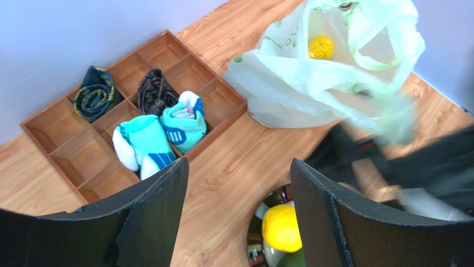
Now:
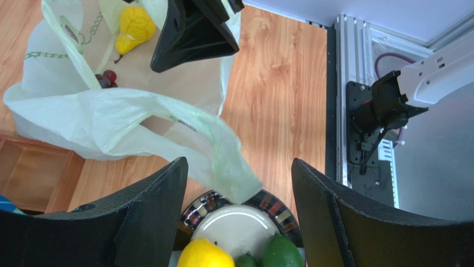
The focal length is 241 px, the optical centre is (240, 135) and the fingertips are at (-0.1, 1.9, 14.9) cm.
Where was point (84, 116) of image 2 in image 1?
[302, 72]
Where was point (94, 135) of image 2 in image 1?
[308, 84]
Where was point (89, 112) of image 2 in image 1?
[306, 69]
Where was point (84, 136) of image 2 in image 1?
[300, 83]
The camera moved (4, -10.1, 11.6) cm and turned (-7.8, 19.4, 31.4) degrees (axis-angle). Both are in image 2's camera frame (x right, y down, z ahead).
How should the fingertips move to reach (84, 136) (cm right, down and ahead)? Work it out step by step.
Same point in image 1: (300, 83)
Lens distortion: small
Corrected for the turn = (300, 83) rotated by (7.8, -19.4, -31.4) degrees = (175, 47)
Shift in x = 175 − 84 = 91 px
Pixels from centre = 175 − 240 = -65 px
Depth = (focal length × move right − pixels from centre × move ahead) / shift = (241 × 4 − (-65) × 11.6) / 91 = (964 − (-754)) / 91 = 1718 / 91 = 18.9 cm
Right of the camera ≈ -12.4 cm
Down from the camera ≈ 0.0 cm
From the fingertips = (right, down, depth) − fingertips = (-12.4, 0.0, 18.9) − (-0.1, 1.9, 14.9) = (-12.3, -1.9, 4.0) cm
Between the fingers? no
